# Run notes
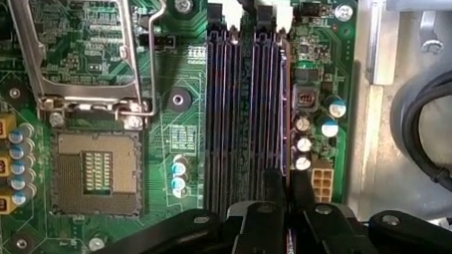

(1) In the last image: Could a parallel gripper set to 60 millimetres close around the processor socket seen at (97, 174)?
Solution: Yes.
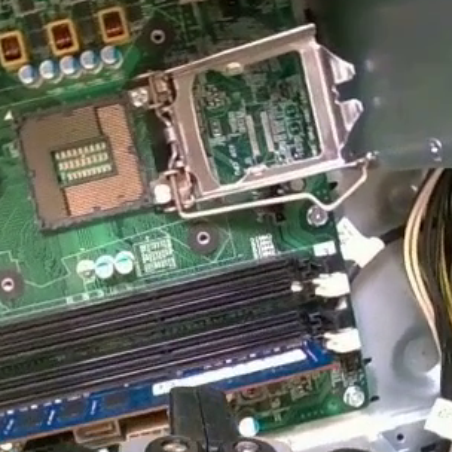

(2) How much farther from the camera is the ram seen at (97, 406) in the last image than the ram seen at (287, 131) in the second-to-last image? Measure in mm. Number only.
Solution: 30
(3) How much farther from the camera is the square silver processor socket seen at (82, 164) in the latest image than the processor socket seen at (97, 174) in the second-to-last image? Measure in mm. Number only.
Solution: 29
